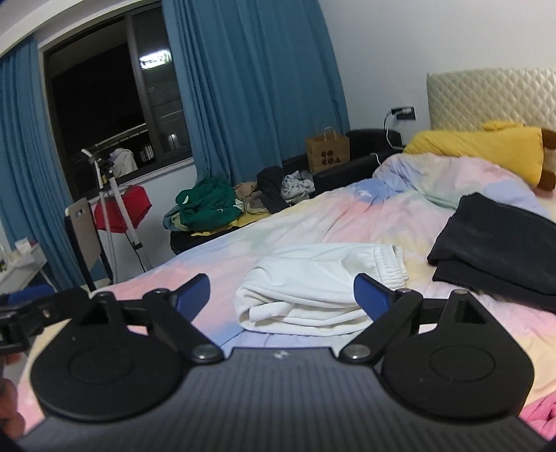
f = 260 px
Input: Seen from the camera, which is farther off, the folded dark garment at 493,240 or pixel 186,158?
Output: Pixel 186,158.
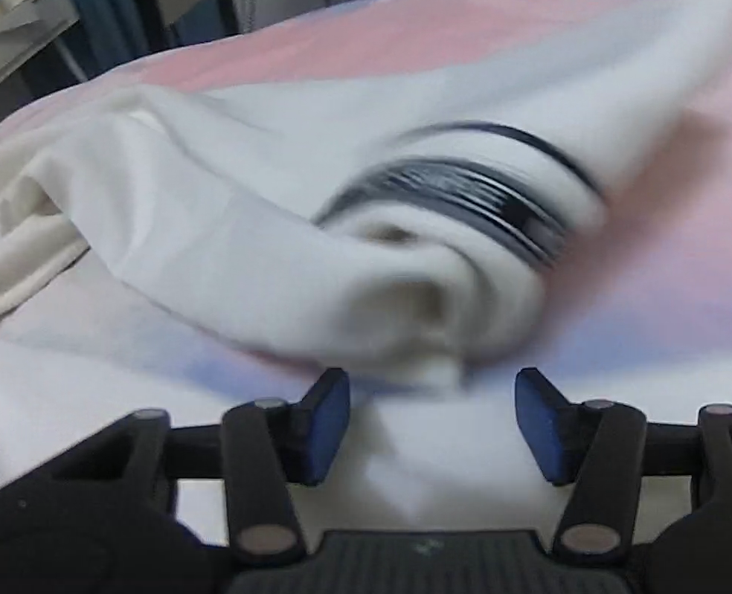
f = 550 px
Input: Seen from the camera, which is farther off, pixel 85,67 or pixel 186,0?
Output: Pixel 85,67.
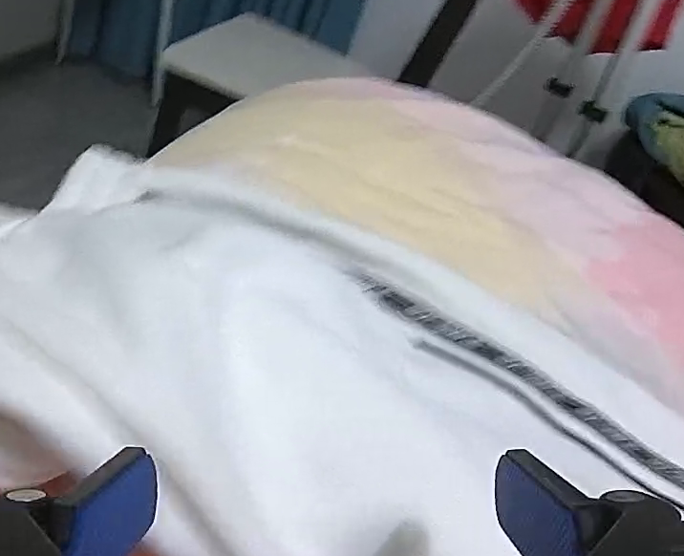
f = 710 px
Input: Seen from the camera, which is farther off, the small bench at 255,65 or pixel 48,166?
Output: Pixel 48,166.
